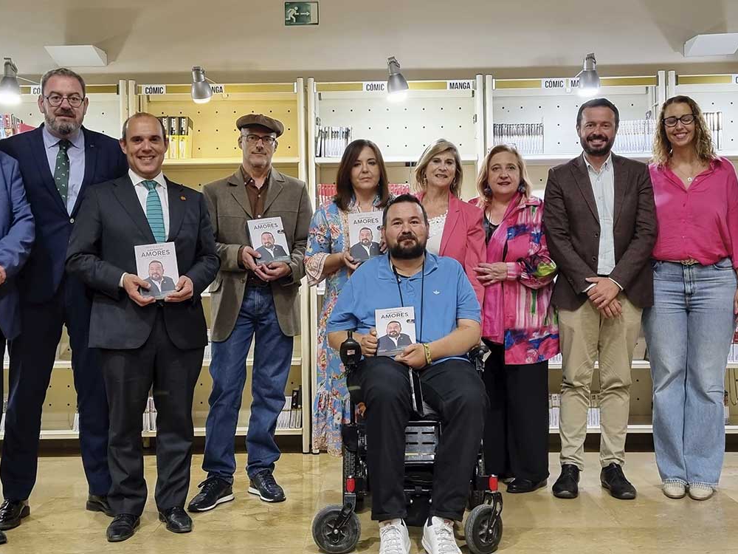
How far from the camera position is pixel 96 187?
3320 millimetres

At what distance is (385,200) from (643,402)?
111 inches

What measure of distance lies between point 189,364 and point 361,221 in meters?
0.98

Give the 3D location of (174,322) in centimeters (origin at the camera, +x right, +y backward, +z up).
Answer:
(-81, -327, -19)

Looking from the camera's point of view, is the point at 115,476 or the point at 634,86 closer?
the point at 115,476

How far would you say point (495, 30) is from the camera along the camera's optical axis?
4.65m

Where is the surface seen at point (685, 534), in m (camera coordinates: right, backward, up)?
(1.28, -3.14, -1.04)

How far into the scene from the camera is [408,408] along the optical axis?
2.91 metres

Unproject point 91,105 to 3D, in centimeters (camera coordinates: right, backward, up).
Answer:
(-199, -567, 123)

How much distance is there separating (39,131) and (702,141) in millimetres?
3047

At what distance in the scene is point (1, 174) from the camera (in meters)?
3.22

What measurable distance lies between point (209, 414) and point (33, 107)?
3.12 metres

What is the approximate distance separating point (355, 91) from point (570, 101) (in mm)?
1549

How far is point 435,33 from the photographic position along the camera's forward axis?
4692 mm

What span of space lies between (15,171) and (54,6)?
1.40 metres

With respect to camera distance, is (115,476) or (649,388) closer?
(115,476)

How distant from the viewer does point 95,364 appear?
11.4 ft

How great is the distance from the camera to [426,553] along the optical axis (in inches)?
115

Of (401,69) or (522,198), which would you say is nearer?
(522,198)

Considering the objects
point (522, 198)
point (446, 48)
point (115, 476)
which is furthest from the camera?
point (446, 48)

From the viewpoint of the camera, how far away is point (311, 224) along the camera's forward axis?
377 centimetres

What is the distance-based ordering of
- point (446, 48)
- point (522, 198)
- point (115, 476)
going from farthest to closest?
point (446, 48) → point (522, 198) → point (115, 476)

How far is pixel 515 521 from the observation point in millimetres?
3363
